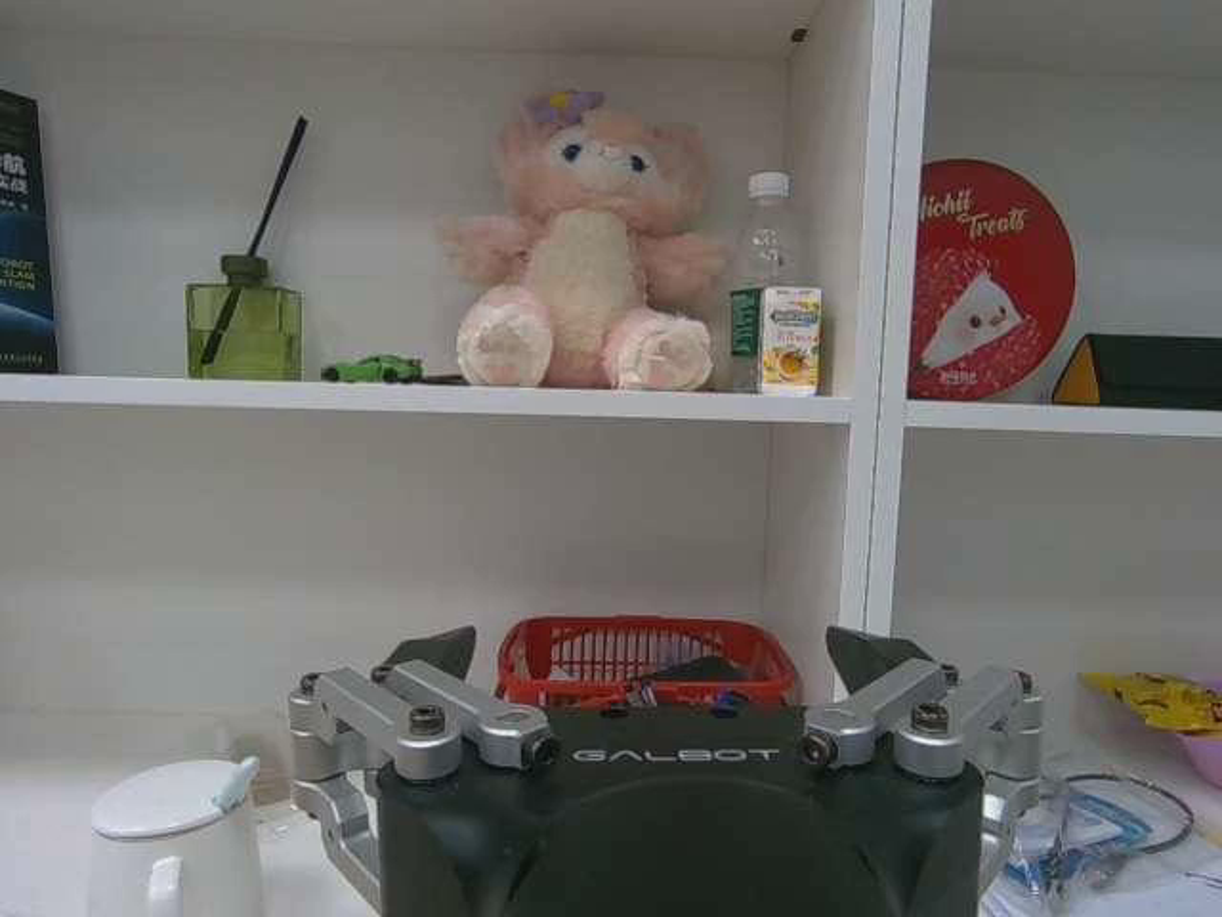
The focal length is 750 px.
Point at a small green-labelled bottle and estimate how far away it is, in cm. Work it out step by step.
Pixel: (256, 344)
Opposite edges: (188, 317), (300, 317)
Size in pixels = 300 - 188 = 112 px
True size ≈ 10.0 cm
Depth = focal length × true size / size in pixels = 750 × 10.0 / 112 = 67.0 cm
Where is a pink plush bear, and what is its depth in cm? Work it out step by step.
Pixel: (604, 190)
Opposite edges: (443, 236), (714, 243)
Size in pixels = √((714 - 443)² + (243 - 236)²) = 271 px
True size ≈ 22.9 cm
Depth = focal length × true size / size in pixels = 750 × 22.9 / 271 = 63.4 cm
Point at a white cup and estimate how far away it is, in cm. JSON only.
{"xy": [176, 851], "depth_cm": 41.9}
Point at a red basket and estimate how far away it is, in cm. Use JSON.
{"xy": [558, 660], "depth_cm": 75.8}
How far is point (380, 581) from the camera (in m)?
0.767
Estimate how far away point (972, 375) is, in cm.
68.1
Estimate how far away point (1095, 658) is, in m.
0.792
